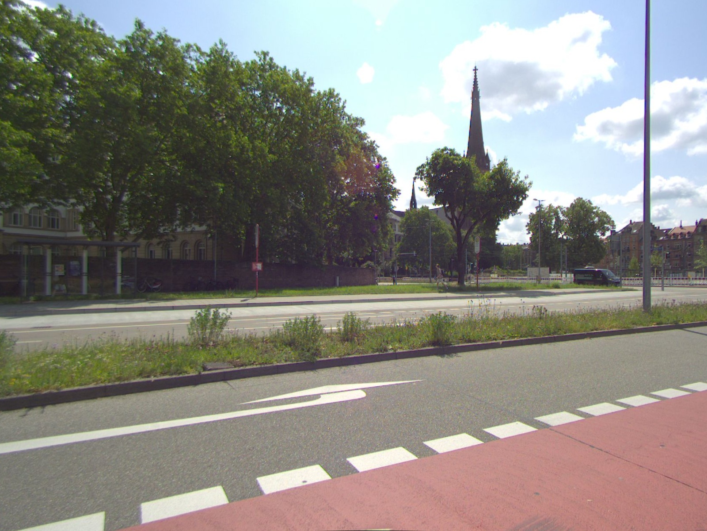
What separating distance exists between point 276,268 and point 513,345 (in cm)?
3443

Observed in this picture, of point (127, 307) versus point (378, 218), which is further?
point (378, 218)

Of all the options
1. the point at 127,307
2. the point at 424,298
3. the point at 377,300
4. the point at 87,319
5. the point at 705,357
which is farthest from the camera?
the point at 424,298

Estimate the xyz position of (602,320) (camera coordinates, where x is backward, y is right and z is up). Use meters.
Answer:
(-10.33, 6.08, -1.28)

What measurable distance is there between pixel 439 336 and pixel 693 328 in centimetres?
723

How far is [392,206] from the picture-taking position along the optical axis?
4679 centimetres

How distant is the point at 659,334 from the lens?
9.46 meters

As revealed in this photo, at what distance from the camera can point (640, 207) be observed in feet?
40.9

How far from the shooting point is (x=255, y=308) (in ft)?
57.5

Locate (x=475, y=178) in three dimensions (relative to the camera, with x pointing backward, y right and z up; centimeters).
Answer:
(-3278, 933, 634)

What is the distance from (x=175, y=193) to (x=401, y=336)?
24.9 meters

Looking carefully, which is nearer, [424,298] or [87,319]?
[87,319]

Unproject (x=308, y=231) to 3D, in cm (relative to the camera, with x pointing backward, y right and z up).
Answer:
(-4028, -410, 300)

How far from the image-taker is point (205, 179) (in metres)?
27.7

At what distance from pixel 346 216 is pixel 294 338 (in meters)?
36.8

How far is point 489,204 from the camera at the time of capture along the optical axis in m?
32.8

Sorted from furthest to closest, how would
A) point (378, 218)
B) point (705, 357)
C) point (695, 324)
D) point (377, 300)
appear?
point (378, 218) → point (377, 300) → point (695, 324) → point (705, 357)

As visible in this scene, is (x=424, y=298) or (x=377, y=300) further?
(x=424, y=298)

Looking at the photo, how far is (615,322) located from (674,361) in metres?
3.53

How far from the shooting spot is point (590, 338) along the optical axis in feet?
29.1

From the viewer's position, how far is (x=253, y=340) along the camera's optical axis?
289 inches

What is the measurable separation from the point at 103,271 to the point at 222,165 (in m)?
10.4

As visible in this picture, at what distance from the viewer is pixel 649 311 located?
11.9 meters
